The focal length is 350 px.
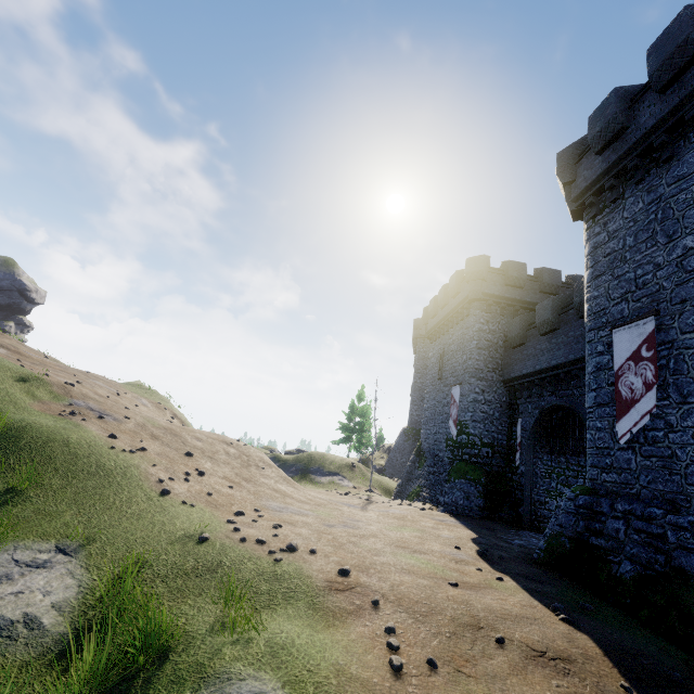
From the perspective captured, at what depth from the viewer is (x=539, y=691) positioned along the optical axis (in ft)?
17.1

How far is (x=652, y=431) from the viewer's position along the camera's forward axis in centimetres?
1005

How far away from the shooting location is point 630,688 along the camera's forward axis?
5.55 metres

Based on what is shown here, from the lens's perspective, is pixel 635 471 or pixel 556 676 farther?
pixel 635 471

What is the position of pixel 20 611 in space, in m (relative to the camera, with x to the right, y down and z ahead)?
(-5.35, 4.32, 5.68)

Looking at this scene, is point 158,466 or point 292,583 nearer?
point 292,583

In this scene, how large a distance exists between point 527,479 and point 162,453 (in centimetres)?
1848

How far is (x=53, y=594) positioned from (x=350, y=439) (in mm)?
41764

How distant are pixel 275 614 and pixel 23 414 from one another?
38.2ft

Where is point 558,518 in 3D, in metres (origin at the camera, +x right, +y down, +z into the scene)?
(7.24, 5.87, 11.84)

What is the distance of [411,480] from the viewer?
95.8 feet

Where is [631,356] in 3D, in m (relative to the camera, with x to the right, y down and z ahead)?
(9.11, 0.29, 11.10)

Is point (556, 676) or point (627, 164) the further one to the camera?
point (627, 164)

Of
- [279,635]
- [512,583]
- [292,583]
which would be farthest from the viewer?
[512,583]

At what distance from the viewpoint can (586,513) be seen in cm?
1123

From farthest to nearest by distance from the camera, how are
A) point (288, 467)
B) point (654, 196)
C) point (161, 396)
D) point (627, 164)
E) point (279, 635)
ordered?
point (288, 467), point (161, 396), point (627, 164), point (654, 196), point (279, 635)

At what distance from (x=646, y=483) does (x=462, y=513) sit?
11.4 metres

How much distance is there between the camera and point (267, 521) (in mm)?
11039

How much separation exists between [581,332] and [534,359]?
3766 millimetres

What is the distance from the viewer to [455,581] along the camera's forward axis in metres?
8.47

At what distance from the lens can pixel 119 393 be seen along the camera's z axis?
22.2 metres

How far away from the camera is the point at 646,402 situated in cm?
1029

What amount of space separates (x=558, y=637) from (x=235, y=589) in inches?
243
